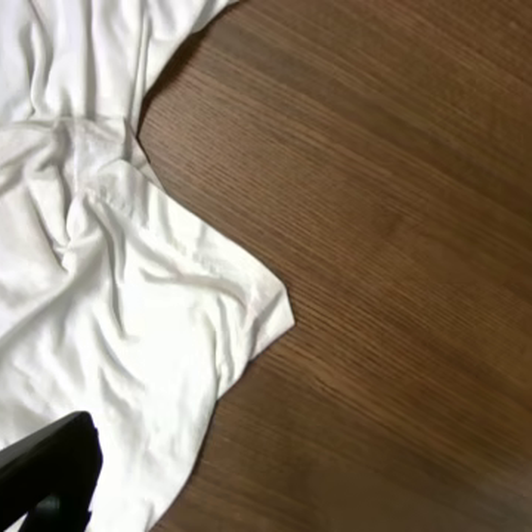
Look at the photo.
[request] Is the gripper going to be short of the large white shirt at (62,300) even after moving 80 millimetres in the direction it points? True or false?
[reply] True.
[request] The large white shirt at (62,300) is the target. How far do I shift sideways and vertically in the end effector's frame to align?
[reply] 123 millimetres left and 37 millimetres down.
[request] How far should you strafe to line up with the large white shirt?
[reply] 123 millimetres left.
